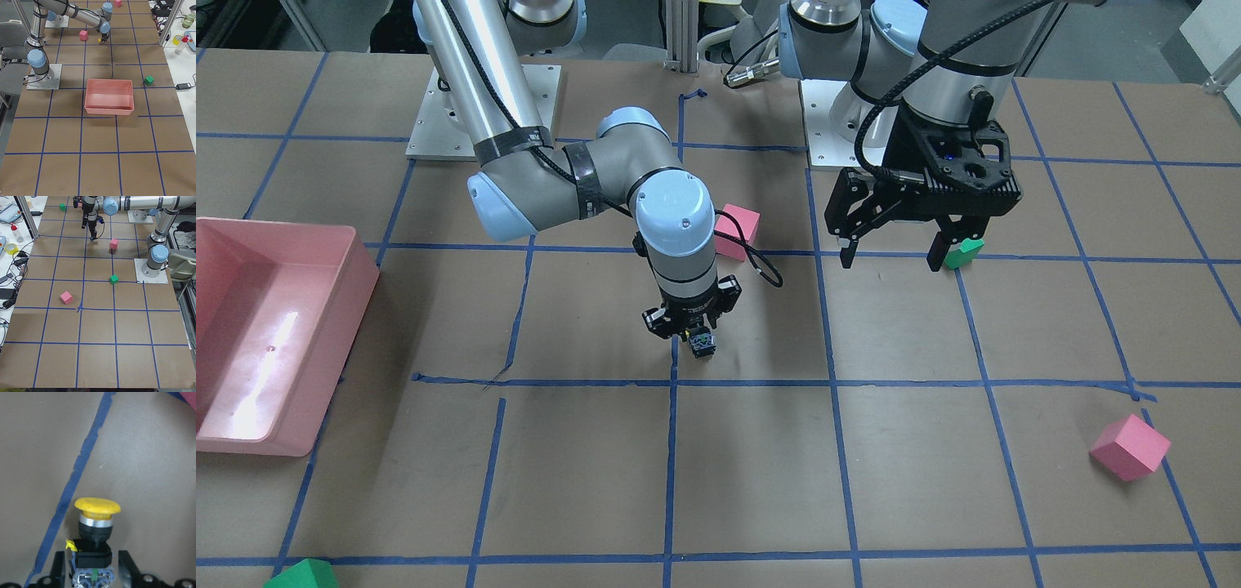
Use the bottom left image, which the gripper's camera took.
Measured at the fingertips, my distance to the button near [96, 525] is 3.2 cm.
